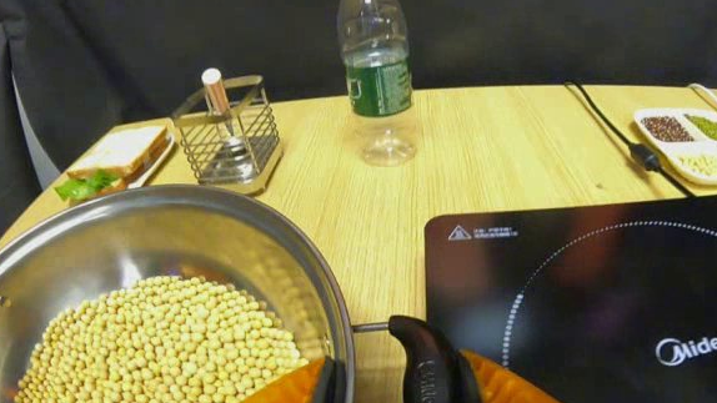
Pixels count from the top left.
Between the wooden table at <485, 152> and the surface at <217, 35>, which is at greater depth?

surface at <217, 35>

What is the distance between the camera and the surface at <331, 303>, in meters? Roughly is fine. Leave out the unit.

0.16

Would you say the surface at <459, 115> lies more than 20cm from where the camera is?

yes

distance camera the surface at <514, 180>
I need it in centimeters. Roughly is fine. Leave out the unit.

36

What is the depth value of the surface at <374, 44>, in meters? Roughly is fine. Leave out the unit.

0.33

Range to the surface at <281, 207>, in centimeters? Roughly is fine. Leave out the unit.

38

